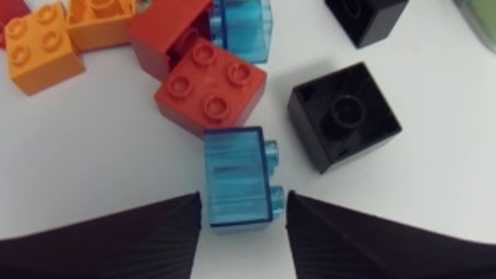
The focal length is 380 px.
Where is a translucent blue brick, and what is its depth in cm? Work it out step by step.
Location: (239, 19)
Endpoints: (210, 16), (269, 13)
Span in pixels = sqrt((269 - 210)^2 + (16 - 13)^2) = 59 px
Real span ≈ 2.3 cm
Distance from the camera = focal length * real span / span in pixels = 380 * 2.3 / 59 = 14.8 cm
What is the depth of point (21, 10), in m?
0.163
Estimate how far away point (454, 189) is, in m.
0.147
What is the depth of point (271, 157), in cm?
12.3
